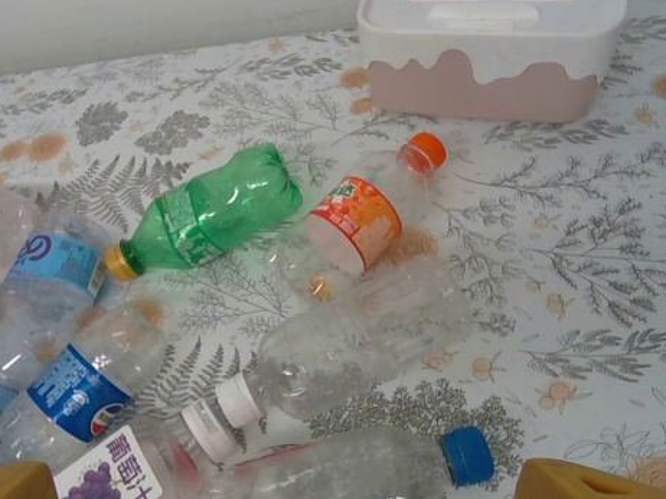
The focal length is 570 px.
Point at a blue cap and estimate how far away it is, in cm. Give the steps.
Pixel: (464, 444)
Endpoints: (459, 428), (478, 483)
Size in the image = √((478 − 459)² + (483 − 428)²) = 58 px
True size ≈ 3.0 cm
Depth = focal length × true size ÷ size in the image = 570 × 3.0 ÷ 58 = 29.5 cm
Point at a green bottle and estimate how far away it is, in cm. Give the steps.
Pixel: (202, 218)
Endpoints: (109, 270), (287, 171)
Size in the image = √((287 − 109)² + (270 − 171)²) = 204 px
True size ≈ 15.8 cm
Depth = focal length × true size ÷ size in the image = 570 × 15.8 ÷ 204 = 44.1 cm
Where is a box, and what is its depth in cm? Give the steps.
Pixel: (480, 26)
Endpoints: (359, 29), (620, 29)
Size in the image = 620 − 359 = 261 px
True size ≈ 18.1 cm
Depth = focal length × true size ÷ size in the image = 570 × 18.1 ÷ 261 = 39.5 cm
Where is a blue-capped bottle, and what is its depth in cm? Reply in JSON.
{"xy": [55, 279], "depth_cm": 42.4}
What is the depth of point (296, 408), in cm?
35.3
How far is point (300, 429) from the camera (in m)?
0.38
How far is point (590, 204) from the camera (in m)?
0.41
